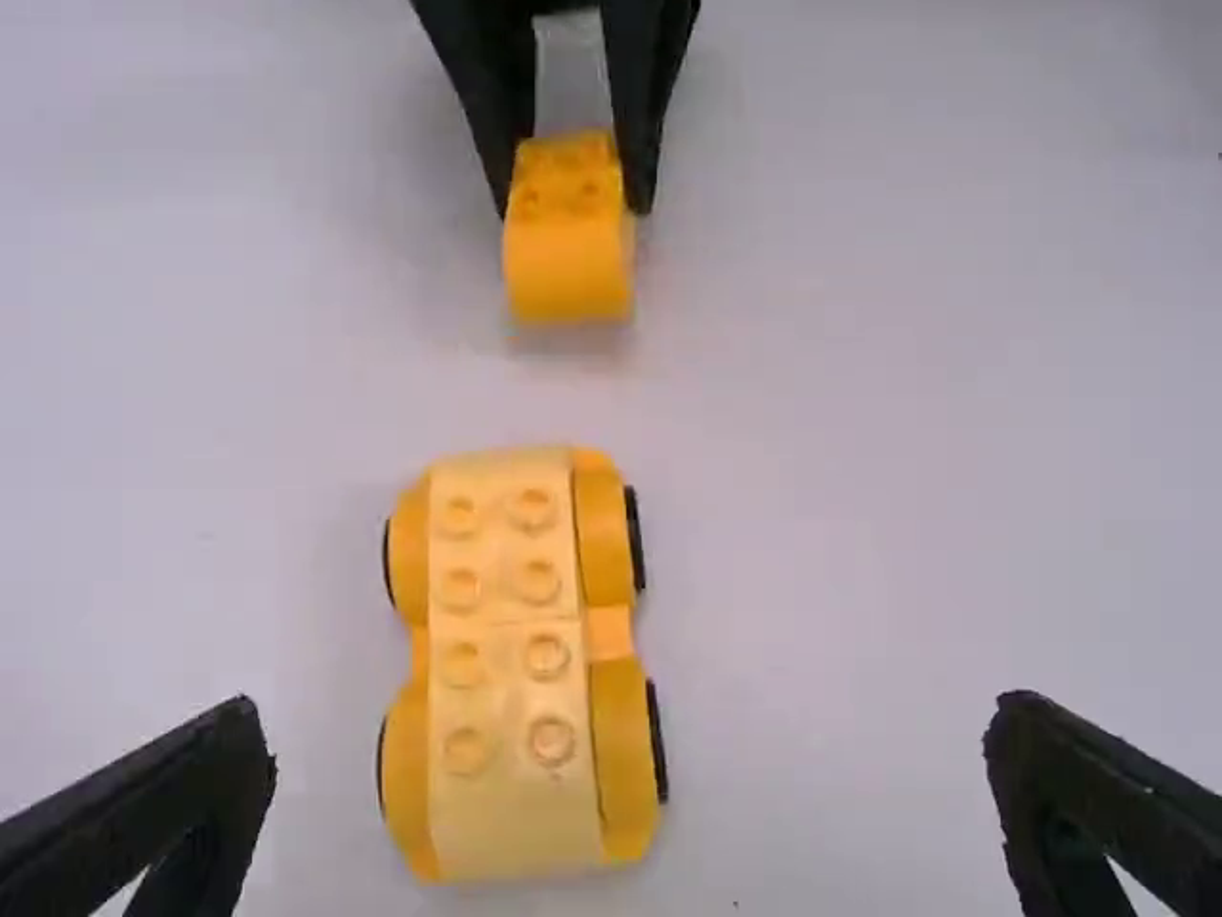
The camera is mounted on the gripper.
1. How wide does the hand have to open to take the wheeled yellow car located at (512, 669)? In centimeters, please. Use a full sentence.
In reality, the wheeled yellow car located at (512, 669) is 4.9cm wide.
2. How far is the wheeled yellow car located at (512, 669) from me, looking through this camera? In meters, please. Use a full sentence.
The wheeled yellow car located at (512, 669) has a depth from the camera of 0.150m.
